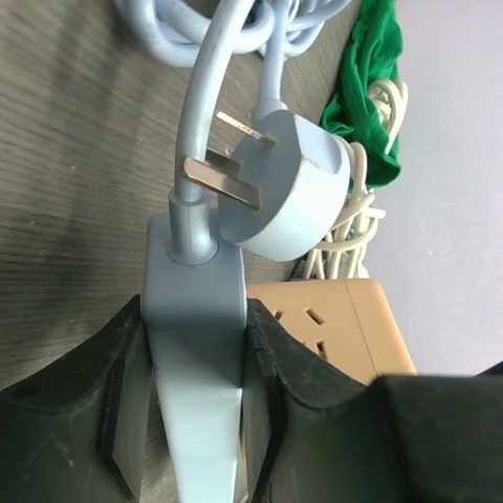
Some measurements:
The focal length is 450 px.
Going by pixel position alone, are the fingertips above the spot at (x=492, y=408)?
Yes
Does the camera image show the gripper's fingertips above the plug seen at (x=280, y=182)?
No
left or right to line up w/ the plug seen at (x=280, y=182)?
Right
